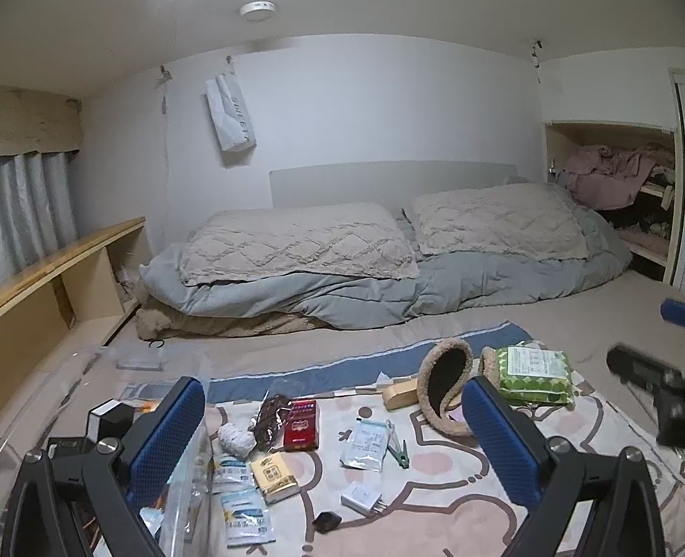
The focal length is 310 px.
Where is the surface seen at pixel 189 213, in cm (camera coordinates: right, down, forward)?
(-61.9, -26.9, 112.9)

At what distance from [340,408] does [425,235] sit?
619 mm

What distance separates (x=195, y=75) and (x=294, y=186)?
25.31 inches

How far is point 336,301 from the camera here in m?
0.816

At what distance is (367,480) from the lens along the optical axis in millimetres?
382

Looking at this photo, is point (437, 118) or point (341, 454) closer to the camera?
point (341, 454)

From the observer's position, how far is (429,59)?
1.063 meters

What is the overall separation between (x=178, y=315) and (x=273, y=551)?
673 millimetres

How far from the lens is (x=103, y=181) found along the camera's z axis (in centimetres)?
99.0

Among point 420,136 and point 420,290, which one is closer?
point 420,290

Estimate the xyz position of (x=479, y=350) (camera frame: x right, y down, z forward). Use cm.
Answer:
(31.5, 16.1, 64.6)

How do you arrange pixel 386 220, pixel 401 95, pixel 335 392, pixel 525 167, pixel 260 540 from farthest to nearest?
pixel 525 167 > pixel 401 95 > pixel 386 220 > pixel 335 392 > pixel 260 540

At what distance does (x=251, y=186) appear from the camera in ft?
3.755

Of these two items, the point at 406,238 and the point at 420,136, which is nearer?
the point at 406,238

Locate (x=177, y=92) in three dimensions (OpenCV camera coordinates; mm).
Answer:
(-646, -751, 940)

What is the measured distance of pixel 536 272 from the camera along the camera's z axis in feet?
2.872

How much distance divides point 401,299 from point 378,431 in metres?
0.426

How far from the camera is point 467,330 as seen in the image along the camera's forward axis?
75.1 centimetres

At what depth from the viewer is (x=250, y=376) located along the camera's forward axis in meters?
0.645

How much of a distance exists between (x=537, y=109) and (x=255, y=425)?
5.888 ft

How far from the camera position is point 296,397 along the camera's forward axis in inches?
21.13

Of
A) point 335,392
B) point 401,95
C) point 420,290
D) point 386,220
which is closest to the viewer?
point 335,392

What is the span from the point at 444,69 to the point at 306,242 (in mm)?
1021
